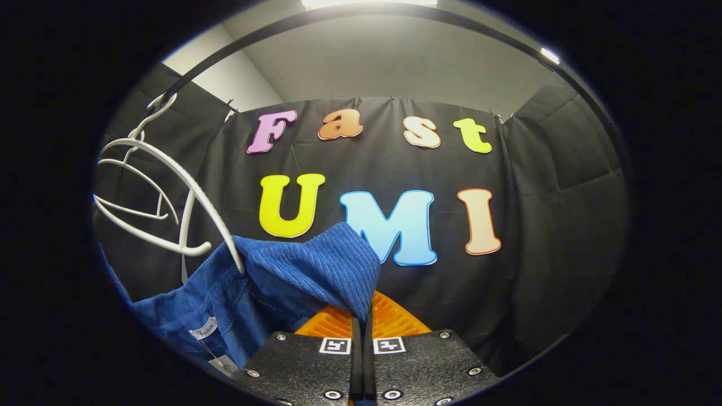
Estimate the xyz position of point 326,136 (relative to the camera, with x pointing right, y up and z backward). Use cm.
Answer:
(-17.3, 38.5, -78.5)

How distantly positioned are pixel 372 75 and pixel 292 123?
5.746 ft

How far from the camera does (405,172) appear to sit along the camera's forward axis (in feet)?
2.278

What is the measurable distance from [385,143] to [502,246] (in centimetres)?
70.7

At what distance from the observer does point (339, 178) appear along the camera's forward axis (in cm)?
70.8

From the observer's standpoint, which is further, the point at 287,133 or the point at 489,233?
the point at 287,133

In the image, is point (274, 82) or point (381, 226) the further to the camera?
point (274, 82)

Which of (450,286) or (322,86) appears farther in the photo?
(322,86)

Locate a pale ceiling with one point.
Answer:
(395, 67)

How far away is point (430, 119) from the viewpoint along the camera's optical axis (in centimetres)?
77.7

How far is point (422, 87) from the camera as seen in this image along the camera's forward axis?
1.845 m

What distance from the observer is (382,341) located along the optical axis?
6.4 cm

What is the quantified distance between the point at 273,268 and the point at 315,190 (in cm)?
61.6

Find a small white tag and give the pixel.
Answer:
[205,329]

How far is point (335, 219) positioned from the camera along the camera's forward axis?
2.162 ft

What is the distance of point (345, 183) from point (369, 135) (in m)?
0.296

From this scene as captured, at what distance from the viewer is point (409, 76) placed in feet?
5.535

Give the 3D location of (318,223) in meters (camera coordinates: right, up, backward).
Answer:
(-0.166, -0.066, -0.660)

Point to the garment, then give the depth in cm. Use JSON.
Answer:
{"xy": [316, 270], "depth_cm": 11.0}

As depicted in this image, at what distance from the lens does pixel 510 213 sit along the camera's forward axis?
0.583 meters
